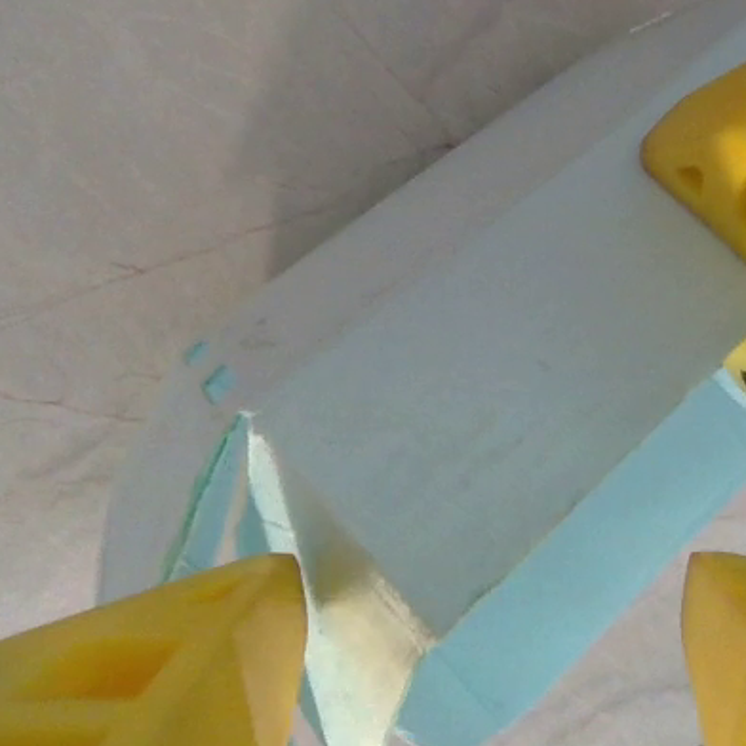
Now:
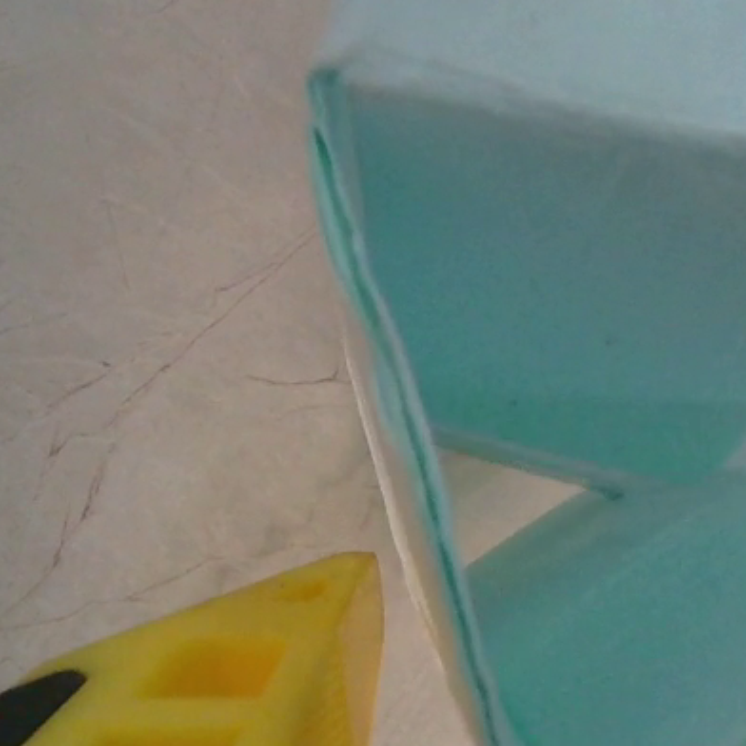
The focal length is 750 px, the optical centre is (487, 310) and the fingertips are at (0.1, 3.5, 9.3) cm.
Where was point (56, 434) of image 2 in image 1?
out of view
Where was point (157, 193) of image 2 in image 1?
out of view
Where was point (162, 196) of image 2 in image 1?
out of view
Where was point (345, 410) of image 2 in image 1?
[62, 426]
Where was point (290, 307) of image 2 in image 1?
[40, 346]
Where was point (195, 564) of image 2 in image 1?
out of view
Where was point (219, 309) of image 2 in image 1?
out of view
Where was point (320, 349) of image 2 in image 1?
[55, 381]
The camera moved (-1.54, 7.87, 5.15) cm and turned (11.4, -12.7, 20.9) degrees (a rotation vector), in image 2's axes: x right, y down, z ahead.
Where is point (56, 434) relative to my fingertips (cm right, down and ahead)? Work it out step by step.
Match in image 1: out of view, so can't triangulate
Estimated depth ≈ 13.0 cm
Right of the camera = (x − centre x) × depth ÷ focal length = (56 − 487) × 13.0 ÷ 750 = -7.5 cm
Down from the camera = (y − centre y) × depth ÷ focal length = (434 − 310) × 13.0 ÷ 750 = 2.1 cm
Offset = (right, down, depth) − fingertips = (-7.5, 2.1, 13.0) − (0.1, 3.5, 9.3) = (-7.6, -1.4, 3.7) cm
If I closed now, would that point be between the fingertips? no
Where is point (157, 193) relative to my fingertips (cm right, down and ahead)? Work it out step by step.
Match in image 1: out of view, so can't triangulate
Estimated depth ≈ 14.0 cm
Right of the camera = (x − centre x) × depth ÷ focal length = (157 − 487) × 14.0 ÷ 750 = -6.2 cm
Down from the camera = (y − centre y) × depth ÷ focal length = (193 − 310) × 14.0 ÷ 750 = -2.2 cm
Offset = (right, down, depth) − fingertips = (-6.2, -2.2, 14.0) − (0.1, 3.5, 9.3) = (-6.3, -5.7, 4.7) cm
If I closed now, would that point be between the fingertips? no
